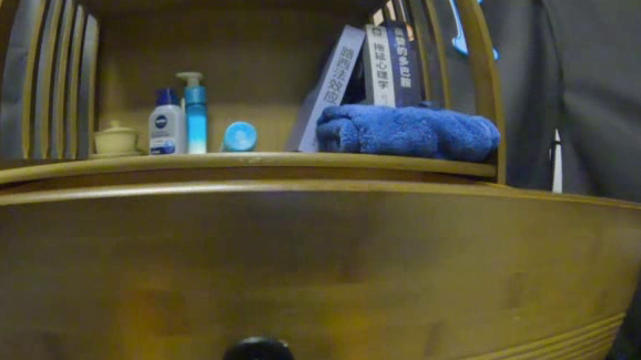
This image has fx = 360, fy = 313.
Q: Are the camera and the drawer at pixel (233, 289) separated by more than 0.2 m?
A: no
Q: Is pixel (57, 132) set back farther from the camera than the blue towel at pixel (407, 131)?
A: yes
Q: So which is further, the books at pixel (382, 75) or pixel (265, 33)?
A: pixel (265, 33)
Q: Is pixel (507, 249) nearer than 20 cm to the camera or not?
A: yes
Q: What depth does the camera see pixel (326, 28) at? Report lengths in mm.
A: 683 mm
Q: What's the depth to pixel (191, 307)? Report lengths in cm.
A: 11.1 cm
